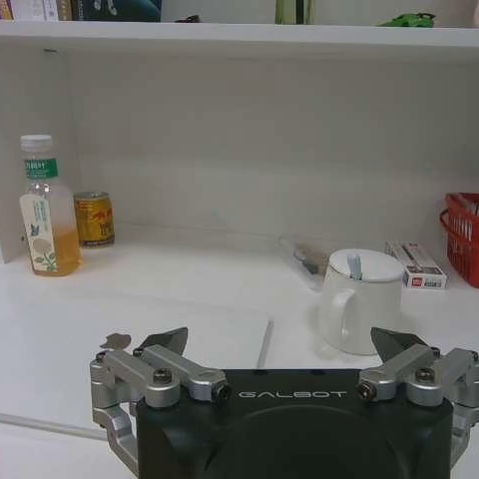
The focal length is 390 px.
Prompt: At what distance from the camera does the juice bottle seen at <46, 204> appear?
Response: Approximately 54.8cm.

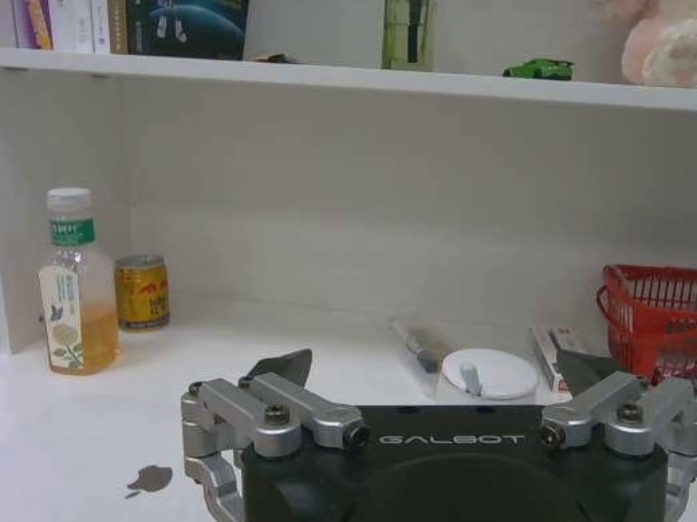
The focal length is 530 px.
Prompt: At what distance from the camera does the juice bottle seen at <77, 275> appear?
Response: Approximately 55.4cm.

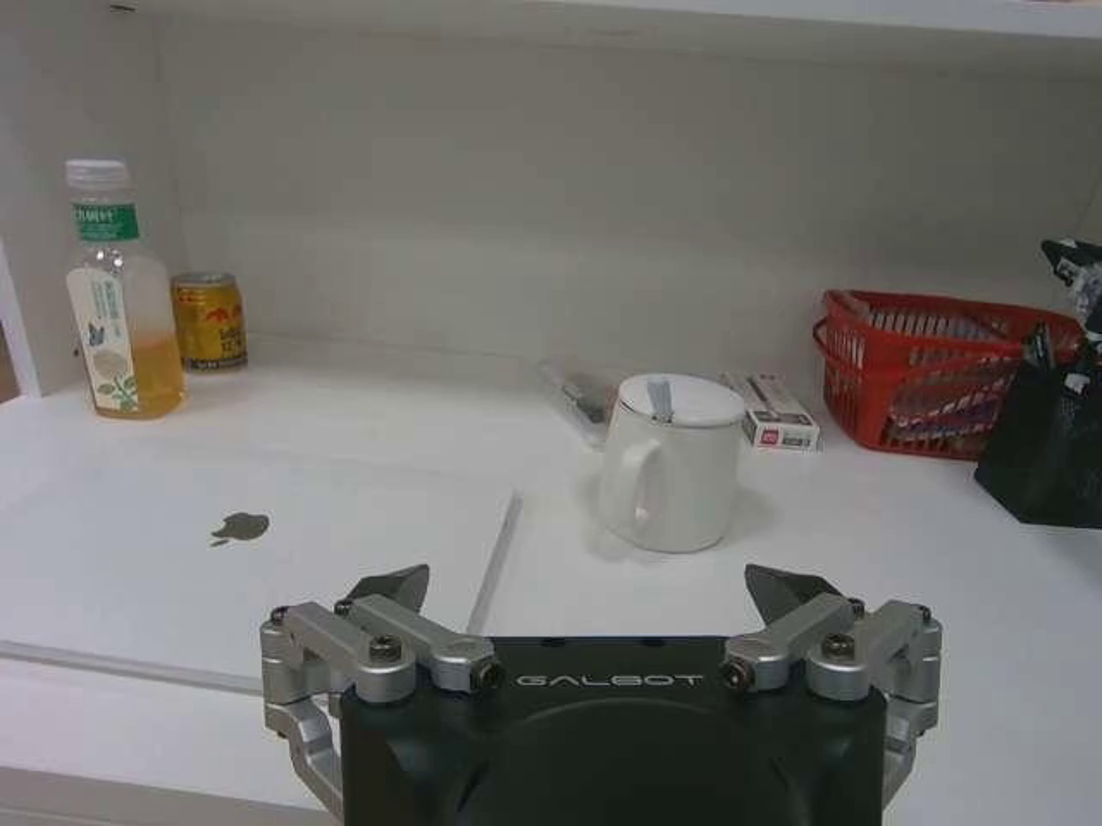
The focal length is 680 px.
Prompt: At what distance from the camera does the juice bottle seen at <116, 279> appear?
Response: Approximately 52.2cm.

